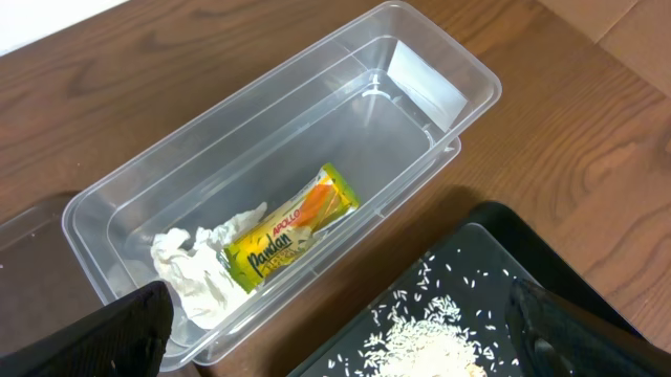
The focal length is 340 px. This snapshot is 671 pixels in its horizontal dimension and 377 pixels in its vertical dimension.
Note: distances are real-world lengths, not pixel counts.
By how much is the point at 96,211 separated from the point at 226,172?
0.122 metres

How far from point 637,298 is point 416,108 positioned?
281mm

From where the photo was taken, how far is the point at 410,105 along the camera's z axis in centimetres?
37.5

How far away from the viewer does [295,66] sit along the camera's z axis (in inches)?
10.92

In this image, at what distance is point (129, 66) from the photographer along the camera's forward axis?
39.2 cm

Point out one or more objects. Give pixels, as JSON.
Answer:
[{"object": "clear plastic tub", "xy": [346, 136]}]

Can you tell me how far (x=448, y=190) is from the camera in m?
0.351

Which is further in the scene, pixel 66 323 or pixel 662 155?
pixel 662 155

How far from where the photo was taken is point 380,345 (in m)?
0.288

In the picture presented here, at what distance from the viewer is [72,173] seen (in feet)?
1.109

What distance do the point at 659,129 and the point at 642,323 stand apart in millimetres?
232

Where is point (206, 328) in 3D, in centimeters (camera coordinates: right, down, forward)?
(-9.9, 11.1, 26.6)

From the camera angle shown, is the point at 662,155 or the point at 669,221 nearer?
the point at 669,221

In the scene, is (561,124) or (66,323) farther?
(561,124)

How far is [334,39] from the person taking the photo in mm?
288

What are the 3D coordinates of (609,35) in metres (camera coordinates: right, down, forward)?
(0.352, -0.193, 0.427)

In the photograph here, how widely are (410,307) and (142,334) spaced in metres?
0.257

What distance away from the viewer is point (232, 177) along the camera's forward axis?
1.114ft
